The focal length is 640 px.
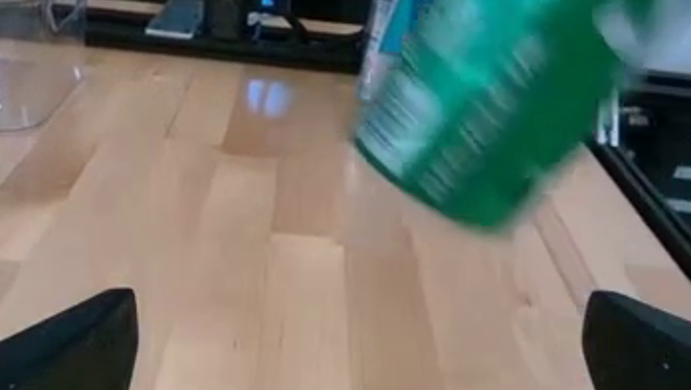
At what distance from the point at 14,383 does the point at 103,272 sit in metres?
0.314

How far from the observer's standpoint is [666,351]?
0.287ft

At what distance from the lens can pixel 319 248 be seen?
417mm

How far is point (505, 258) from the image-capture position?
1.455 feet

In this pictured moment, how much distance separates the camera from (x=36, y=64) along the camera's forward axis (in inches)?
19.22

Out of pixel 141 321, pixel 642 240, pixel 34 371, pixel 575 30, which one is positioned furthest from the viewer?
pixel 642 240

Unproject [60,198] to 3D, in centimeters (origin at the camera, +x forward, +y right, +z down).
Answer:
(41.7, -19.4, 0.3)

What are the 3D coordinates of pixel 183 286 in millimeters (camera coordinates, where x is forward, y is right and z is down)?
(364, -95, 53)

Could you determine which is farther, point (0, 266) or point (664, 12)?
point (0, 266)

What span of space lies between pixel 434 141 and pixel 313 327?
0.584 feet

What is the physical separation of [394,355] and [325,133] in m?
0.263

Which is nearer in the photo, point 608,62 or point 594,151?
point 608,62

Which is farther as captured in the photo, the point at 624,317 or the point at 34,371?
the point at 624,317

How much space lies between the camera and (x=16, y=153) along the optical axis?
1.502ft

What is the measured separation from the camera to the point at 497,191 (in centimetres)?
21.4

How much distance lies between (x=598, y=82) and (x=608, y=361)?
11.5cm

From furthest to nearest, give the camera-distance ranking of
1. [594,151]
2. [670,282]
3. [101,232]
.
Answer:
1. [594,151]
2. [670,282]
3. [101,232]

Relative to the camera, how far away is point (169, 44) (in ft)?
2.200

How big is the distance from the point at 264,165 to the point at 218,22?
25.7cm

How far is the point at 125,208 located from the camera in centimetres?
42.0

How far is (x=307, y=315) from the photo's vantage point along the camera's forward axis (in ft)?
1.183

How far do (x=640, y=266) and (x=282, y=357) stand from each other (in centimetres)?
27.2

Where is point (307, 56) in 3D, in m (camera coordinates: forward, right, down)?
(0.686, -0.042, -0.147)
